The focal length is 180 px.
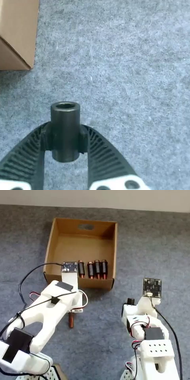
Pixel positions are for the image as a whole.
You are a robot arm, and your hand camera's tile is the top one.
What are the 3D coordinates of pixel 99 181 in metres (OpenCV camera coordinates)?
(0.002, 0.036, 0.078)

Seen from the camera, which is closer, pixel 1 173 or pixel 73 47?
pixel 1 173

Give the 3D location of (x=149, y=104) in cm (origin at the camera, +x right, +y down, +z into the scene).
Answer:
(4.8, 0.9, 16.2)

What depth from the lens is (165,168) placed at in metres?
0.152

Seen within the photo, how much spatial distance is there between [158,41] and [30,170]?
0.155 meters

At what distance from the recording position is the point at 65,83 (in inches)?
6.58

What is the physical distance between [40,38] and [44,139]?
114mm

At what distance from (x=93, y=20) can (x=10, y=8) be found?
0.083 m

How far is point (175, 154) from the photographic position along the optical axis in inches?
6.05

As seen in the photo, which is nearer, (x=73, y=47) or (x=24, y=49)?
(x=24, y=49)

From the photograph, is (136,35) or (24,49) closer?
(24,49)

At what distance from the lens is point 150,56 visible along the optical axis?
17.2 centimetres

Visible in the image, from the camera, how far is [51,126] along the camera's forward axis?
4.41 inches

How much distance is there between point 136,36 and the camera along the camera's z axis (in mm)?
176

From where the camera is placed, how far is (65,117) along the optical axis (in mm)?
106

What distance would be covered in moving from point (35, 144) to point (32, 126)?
66 millimetres

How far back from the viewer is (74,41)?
0.579 feet
